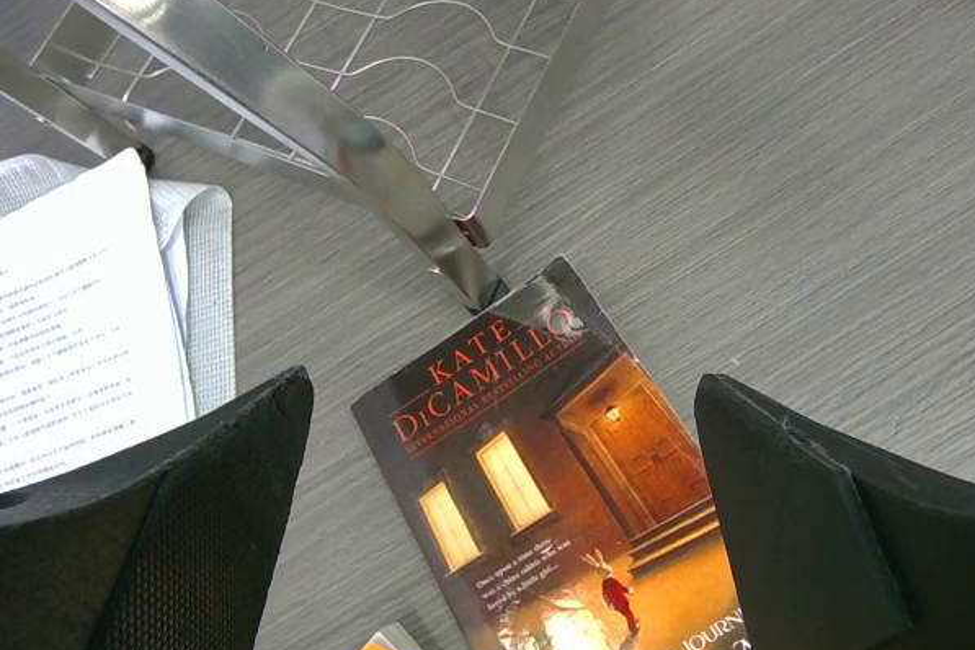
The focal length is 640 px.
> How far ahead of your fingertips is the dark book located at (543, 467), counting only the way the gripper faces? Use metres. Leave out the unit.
0.043
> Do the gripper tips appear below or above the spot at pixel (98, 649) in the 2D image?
above
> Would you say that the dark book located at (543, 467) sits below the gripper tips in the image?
yes
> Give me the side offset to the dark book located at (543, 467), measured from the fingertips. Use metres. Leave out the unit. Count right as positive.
+0.012
